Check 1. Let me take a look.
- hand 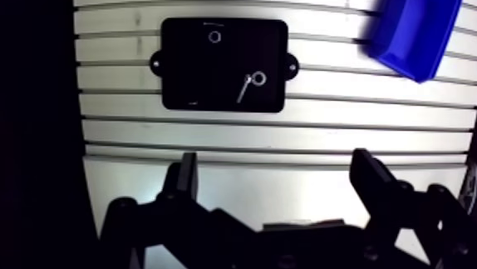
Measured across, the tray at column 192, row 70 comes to 15.1 centimetres.
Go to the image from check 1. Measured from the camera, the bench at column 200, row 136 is 55.5 centimetres away.
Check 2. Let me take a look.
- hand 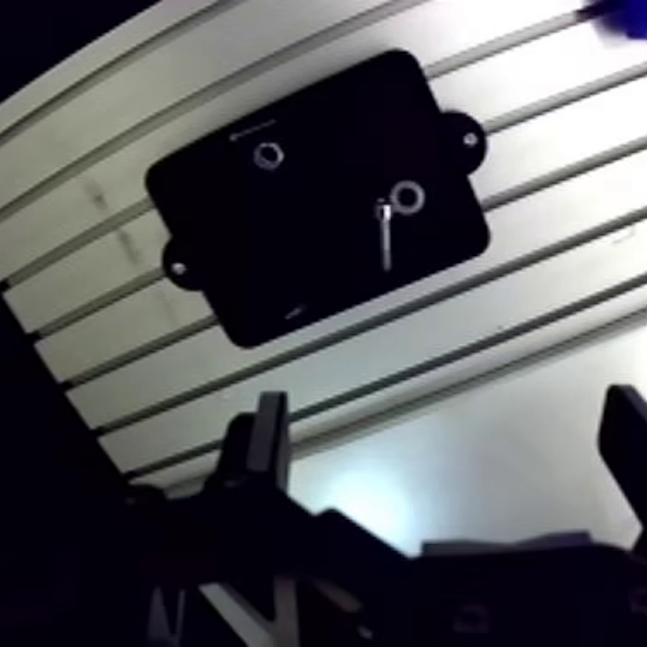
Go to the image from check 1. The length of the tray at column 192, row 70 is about 24.4 centimetres.
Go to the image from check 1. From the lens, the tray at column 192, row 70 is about 50.8 centimetres away.
